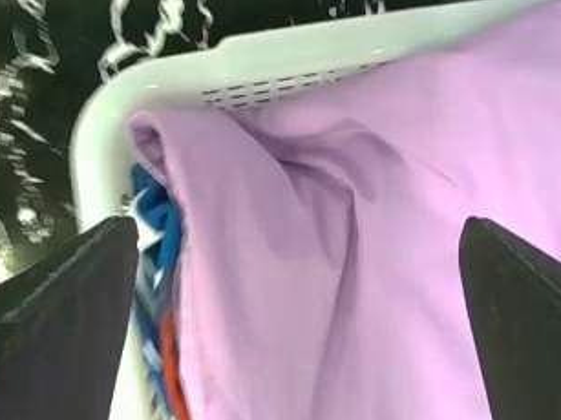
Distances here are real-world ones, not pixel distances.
<question>Between pixel (86, 389) and pixel (328, 42), what's the distance?</question>
<answer>about 18.9 centimetres</answer>
<question>Is pixel (328, 42) nearer the camera than pixel (86, 389), or is it the reverse?</question>
<answer>pixel (86, 389)</answer>
<question>Pixel (59, 168) and pixel (541, 179): which of them is farther from the lens?</question>
<answer>pixel (59, 168)</answer>
<question>Tell me the distance from the viewpoint to pixel (271, 313).</question>
<answer>about 27.7 centimetres</answer>
<question>Am I right that pixel (15, 395) is closer to the camera than pixel (295, 132), or not?</question>
<answer>yep</answer>
